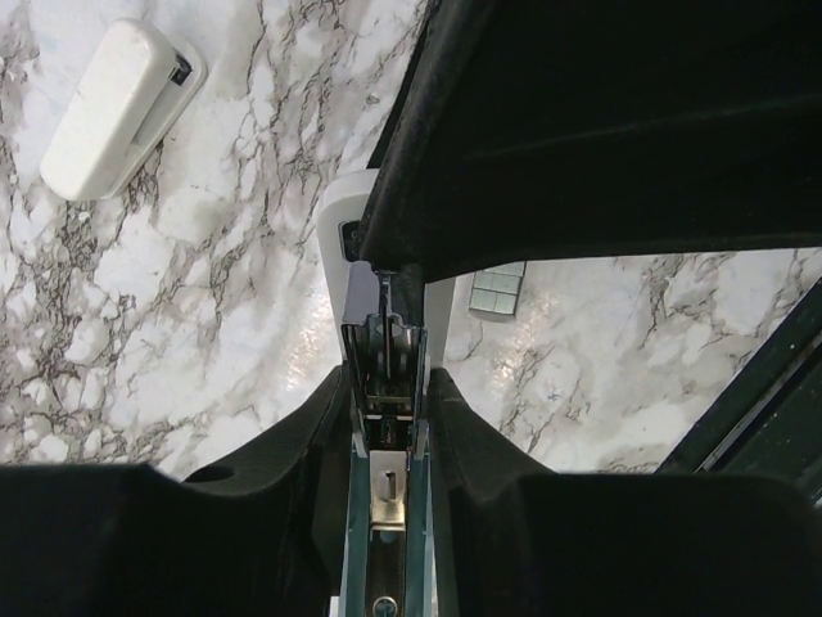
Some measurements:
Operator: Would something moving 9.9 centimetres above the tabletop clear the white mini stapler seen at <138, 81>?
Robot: yes
